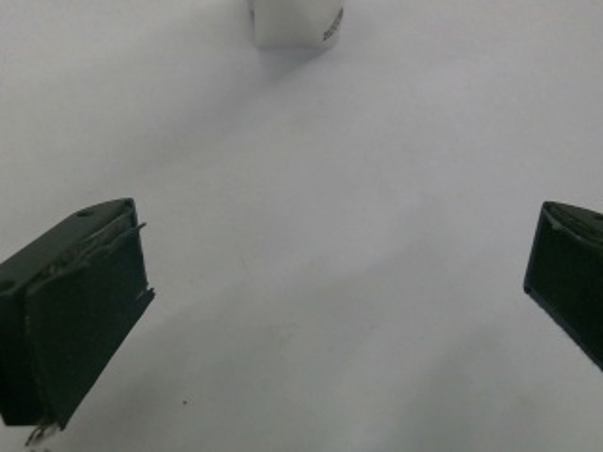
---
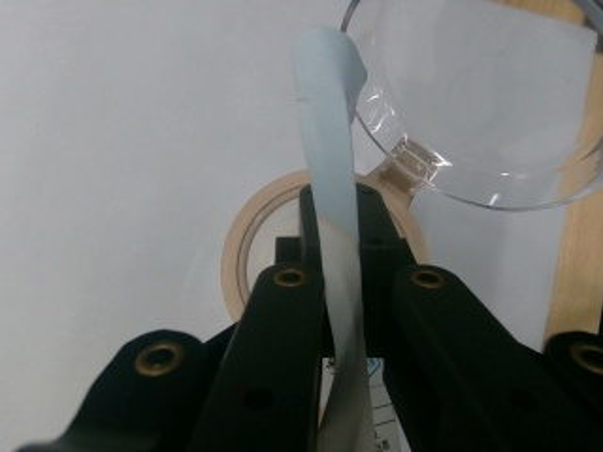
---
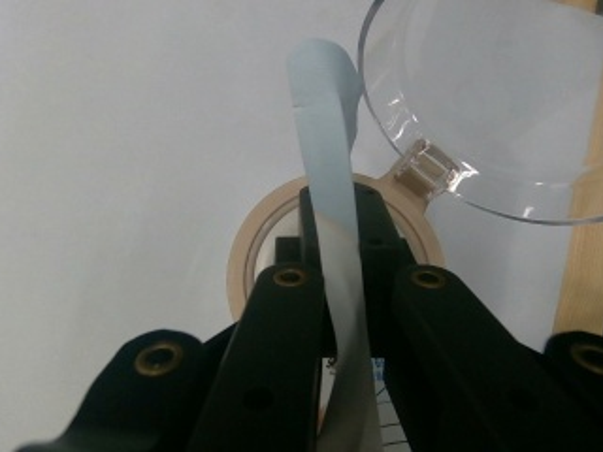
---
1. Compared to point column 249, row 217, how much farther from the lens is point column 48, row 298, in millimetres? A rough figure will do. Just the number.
85
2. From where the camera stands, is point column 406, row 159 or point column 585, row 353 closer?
point column 585, row 353
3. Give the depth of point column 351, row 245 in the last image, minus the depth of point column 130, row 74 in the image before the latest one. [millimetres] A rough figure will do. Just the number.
-179
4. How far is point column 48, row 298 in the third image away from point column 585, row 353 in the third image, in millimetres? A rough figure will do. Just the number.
256
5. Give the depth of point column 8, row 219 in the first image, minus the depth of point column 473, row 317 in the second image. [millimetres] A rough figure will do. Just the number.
68
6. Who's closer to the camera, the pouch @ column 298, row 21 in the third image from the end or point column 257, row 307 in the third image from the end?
point column 257, row 307 in the third image from the end
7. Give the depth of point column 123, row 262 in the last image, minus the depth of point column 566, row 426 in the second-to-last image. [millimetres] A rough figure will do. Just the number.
190
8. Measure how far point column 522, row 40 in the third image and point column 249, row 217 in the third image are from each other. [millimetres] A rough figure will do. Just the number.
231
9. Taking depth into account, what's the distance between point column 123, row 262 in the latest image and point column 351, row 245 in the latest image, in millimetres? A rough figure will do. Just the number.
188
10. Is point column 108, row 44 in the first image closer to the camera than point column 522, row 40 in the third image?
yep
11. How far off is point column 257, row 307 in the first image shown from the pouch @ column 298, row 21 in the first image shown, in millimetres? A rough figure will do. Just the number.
120
